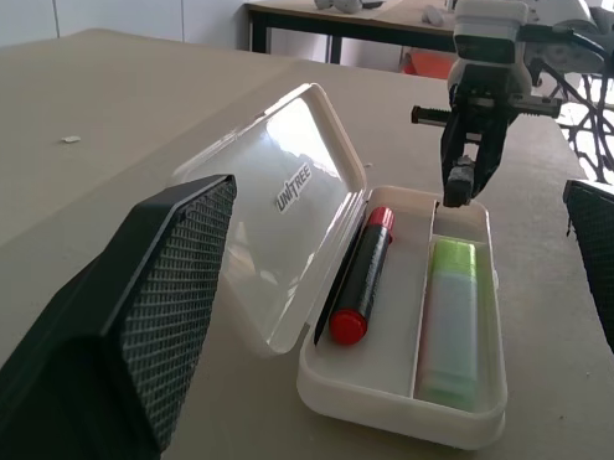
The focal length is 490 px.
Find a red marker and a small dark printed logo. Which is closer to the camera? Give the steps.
Red marker: at (350, 316), depth ≈ 22.9 cm
Small dark printed logo: at (292, 187), depth ≈ 25.8 cm
Depths: 22.9 < 25.8
Closer: red marker
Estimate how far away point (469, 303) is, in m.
0.271
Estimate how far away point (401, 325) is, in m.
0.249
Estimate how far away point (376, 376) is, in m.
0.213
